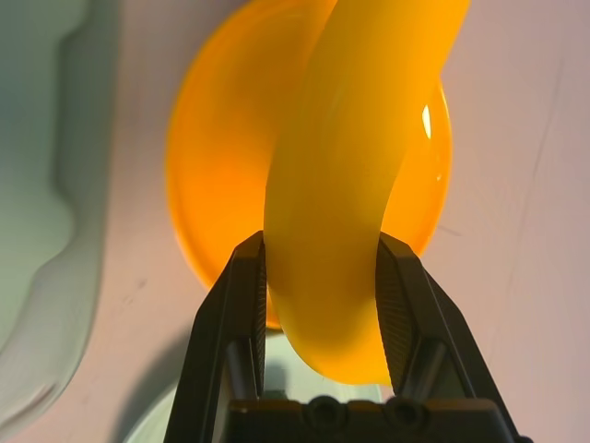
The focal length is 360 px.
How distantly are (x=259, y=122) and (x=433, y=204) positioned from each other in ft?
0.448

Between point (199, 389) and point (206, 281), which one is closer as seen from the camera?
point (199, 389)

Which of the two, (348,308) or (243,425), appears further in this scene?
(348,308)

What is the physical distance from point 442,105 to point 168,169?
0.594 ft

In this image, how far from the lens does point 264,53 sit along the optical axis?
7.26 inches

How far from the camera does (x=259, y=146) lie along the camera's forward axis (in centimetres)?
19.4

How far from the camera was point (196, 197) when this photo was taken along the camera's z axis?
186mm

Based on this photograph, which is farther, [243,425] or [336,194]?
[336,194]

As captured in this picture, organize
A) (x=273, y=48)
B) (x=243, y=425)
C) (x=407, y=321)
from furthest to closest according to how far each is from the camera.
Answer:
(x=273, y=48), (x=407, y=321), (x=243, y=425)

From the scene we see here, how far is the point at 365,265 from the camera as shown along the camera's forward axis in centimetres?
10.9

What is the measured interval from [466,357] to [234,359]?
0.049 m

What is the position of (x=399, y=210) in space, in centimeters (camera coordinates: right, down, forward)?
(7.3, -0.7, 24.1)

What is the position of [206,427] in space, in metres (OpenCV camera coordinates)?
(-0.015, 0.036, 0.062)

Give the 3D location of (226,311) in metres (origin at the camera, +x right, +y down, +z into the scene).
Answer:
(-0.015, 0.021, 0.085)

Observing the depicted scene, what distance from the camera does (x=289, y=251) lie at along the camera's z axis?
0.108m

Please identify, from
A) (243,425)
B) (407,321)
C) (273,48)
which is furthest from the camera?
(273,48)

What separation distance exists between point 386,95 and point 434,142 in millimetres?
172

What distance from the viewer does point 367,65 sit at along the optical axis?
0.292ft

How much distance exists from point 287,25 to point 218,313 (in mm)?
160

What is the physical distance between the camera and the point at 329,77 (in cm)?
9.3

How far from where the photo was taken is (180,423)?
0.063 m

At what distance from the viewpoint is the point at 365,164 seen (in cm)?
9.5

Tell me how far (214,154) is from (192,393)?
13.6cm
